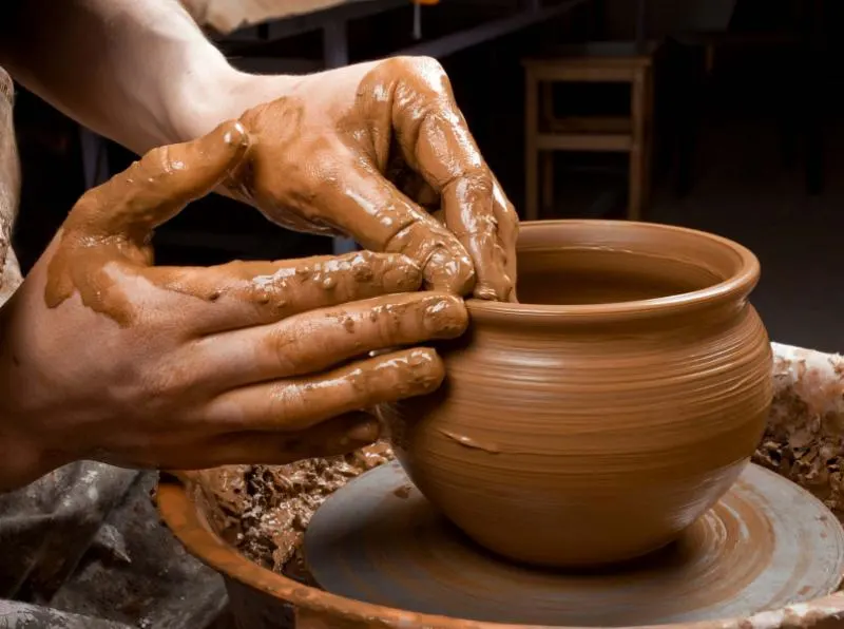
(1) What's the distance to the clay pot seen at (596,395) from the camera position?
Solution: 61.0 centimetres
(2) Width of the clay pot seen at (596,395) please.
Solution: 15.5 centimetres
